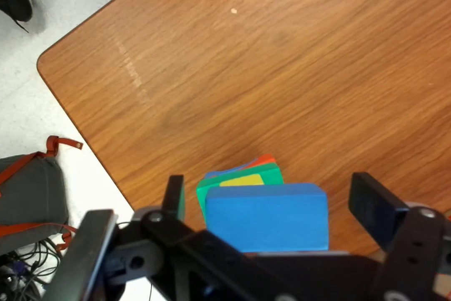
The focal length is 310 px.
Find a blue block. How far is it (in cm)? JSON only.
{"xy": [267, 221], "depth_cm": 14.3}
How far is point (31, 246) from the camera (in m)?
1.070
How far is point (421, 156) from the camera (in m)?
0.285
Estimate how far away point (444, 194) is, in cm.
28.7
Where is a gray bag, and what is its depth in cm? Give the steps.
Position in the image: (33, 192)
Edge pixels: (0, 159), (26, 245)
Size in the image = √((26 - 0)² + (245 - 159)²) = 90 px
True size ≈ 27.5 cm
Distance from the camera = focal length · true size / size in the image = 310 · 27.5 / 90 = 94.7 cm
